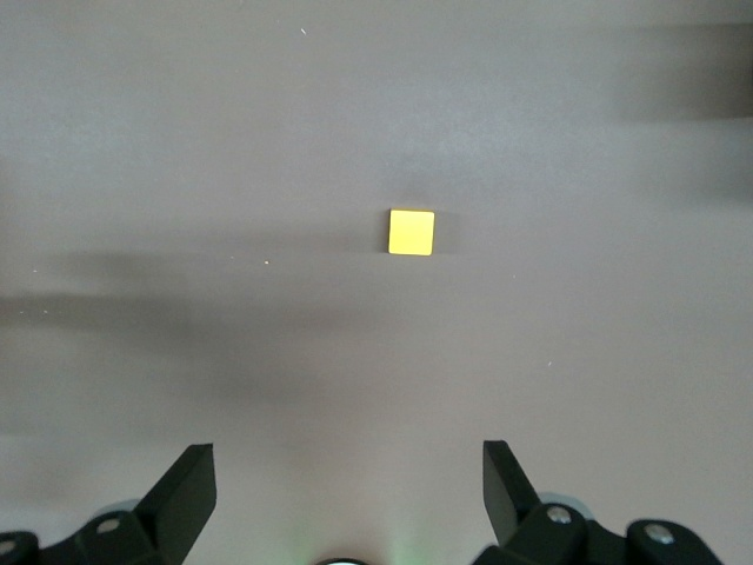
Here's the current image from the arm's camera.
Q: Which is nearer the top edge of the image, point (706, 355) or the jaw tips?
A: Point (706, 355).
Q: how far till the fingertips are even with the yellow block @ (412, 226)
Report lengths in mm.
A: About 368 millimeters.
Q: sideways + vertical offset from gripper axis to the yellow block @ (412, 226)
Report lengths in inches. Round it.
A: 2 inches to the right, then 3 inches up.
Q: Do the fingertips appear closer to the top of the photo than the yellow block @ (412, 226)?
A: No.
